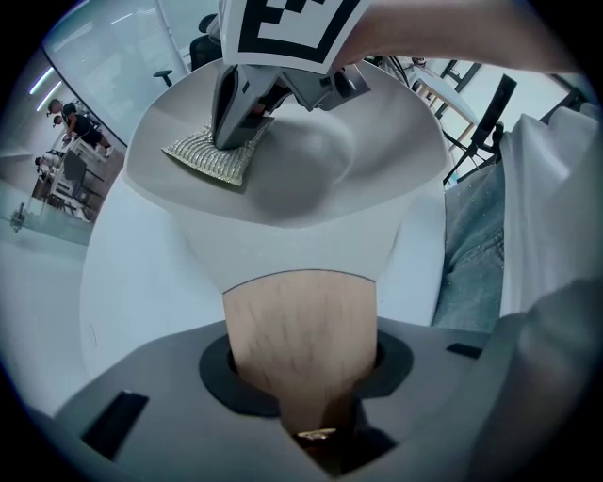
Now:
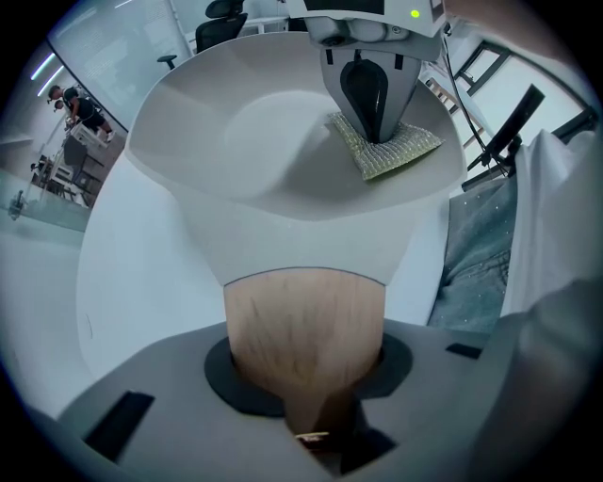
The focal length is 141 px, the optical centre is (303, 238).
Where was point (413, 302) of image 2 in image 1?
[418, 291]
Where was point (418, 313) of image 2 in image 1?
[425, 301]
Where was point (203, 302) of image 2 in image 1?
[215, 302]
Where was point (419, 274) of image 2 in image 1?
[422, 263]
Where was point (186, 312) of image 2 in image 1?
[198, 313]
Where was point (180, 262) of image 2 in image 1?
[192, 264]
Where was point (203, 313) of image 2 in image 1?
[216, 314]
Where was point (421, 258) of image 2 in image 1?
[422, 248]
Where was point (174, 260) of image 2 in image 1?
[186, 262]
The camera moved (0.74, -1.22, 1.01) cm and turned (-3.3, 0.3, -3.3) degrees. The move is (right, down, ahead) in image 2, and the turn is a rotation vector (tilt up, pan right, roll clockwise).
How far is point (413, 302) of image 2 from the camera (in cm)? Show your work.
Match in image 1: (418, 291)
Lens distortion: too large to triangulate
Estimated depth ~ 14.6 cm
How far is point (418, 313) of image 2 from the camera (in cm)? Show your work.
Match in image 1: (425, 301)
Lens distortion: too large to triangulate
Estimated depth ~ 14.7 cm
